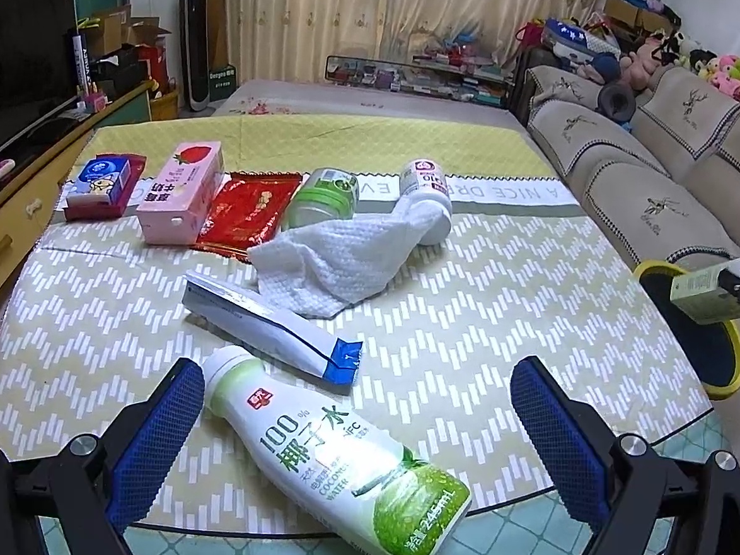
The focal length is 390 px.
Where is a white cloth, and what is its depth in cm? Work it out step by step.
Position in the image: (350, 250)
Opposite edges: (345, 219), (371, 297)
Apparent size = sqrt((371 - 345)**2 + (297 - 219)**2) = 82 px
Physical size ~ 6.2 cm
Depth = focal length * physical size / apparent size = 390 * 6.2 / 82 = 29.5 cm
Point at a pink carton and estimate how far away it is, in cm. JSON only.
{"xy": [180, 193], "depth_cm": 31.2}
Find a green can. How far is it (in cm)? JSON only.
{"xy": [325, 200], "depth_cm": 30.5}
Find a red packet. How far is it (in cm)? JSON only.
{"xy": [246, 212], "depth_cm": 35.3}
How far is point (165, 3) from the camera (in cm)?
185.7
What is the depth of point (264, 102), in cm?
210.0
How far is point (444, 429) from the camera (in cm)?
22.1
